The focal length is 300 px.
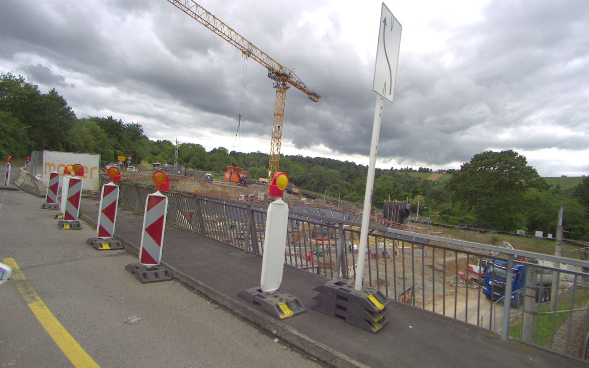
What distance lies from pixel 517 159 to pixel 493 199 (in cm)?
1156

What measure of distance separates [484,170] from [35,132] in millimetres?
93378

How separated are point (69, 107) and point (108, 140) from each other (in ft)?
71.3

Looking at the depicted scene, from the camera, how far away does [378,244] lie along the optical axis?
4.39m

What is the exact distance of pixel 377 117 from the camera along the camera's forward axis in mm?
3400

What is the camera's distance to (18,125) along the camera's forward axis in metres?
41.1

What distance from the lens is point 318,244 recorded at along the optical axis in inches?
1720

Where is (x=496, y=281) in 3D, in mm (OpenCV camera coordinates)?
(17541, 7540, 26519)

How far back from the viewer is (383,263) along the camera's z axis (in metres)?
35.3

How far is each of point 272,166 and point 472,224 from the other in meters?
54.8

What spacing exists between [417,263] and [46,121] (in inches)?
2131

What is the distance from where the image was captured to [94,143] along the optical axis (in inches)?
2304

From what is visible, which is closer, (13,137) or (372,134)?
(372,134)

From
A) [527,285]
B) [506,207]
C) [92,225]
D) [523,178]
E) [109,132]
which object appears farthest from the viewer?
[109,132]

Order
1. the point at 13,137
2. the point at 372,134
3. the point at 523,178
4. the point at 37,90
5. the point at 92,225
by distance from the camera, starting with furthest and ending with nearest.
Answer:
1. the point at 523,178
2. the point at 37,90
3. the point at 13,137
4. the point at 92,225
5. the point at 372,134

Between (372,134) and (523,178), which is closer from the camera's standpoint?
(372,134)

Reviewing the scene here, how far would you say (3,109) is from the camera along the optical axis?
44393 mm

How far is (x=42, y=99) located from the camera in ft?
147

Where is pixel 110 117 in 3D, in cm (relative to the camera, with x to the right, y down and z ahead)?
(-4692, -1830, 7680)

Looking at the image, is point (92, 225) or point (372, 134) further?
point (92, 225)

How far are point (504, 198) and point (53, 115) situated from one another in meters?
88.8

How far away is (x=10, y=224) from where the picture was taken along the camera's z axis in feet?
22.5

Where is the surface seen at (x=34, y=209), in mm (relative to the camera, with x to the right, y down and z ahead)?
(-8332, 543, 9640)
